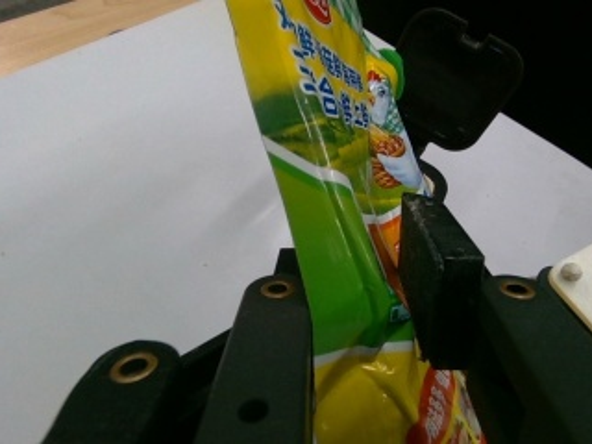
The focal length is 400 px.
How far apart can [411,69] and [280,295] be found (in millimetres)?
210

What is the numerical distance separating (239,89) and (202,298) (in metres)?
0.212

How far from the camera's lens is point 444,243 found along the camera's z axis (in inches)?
3.08

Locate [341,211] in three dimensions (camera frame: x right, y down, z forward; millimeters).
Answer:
(9, -2, 81)

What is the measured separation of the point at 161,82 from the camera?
1.211 ft

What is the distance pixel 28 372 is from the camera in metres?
0.224

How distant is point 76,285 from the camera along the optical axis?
255mm

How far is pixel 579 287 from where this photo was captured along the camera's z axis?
4.42 inches

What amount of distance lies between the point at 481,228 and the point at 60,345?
0.328m

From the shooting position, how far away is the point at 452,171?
0.385 metres

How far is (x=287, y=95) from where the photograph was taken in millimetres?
82

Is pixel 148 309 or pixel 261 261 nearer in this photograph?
pixel 148 309

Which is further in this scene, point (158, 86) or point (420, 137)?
point (158, 86)

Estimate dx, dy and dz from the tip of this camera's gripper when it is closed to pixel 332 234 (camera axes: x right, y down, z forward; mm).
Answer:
(-12, 0, -30)

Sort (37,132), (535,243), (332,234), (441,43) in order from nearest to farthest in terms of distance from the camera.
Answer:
1. (332,234)
2. (441,43)
3. (37,132)
4. (535,243)

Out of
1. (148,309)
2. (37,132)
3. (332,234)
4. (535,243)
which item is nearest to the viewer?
(332,234)

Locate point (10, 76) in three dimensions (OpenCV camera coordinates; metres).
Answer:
(-0.225, -0.115, 0.337)

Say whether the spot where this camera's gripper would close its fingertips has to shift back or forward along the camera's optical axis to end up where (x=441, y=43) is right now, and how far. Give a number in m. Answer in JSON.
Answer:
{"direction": "forward", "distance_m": 0.115}

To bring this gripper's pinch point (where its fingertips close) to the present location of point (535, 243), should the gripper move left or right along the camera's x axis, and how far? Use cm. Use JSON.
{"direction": "right", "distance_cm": 20.3}

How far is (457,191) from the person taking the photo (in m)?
0.370

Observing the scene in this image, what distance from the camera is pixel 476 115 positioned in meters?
0.239

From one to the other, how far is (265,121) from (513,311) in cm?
5.9

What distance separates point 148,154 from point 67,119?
0.222 feet

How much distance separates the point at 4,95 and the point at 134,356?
34.6 cm

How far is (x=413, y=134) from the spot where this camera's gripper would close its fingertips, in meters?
0.176

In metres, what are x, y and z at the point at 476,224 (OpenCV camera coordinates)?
(0.165, 0.003, 0.353)

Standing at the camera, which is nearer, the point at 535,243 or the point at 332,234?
the point at 332,234
